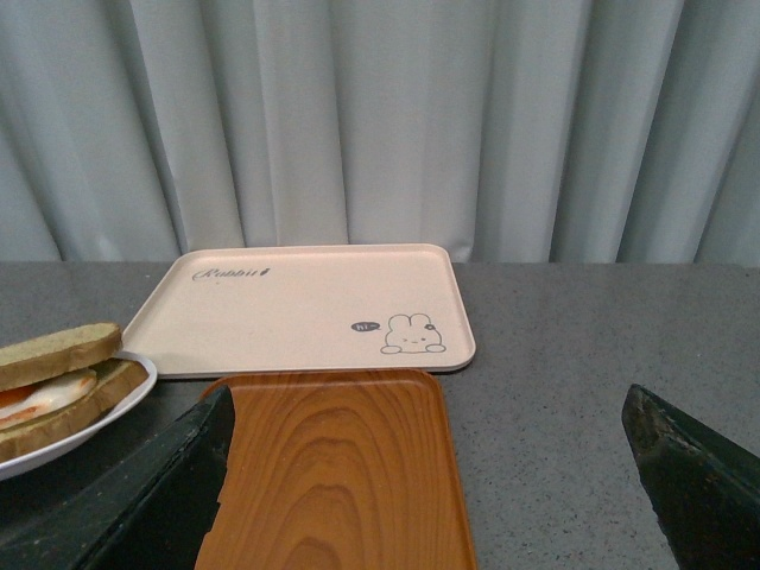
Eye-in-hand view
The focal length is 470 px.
Aiming the tool tip at the plate at (x=21, y=463) without moving forward requires 241 mm to the left and 180 mm down.
Relative to the camera, the plate at (x=21, y=463) sits at a depth of 304 mm.
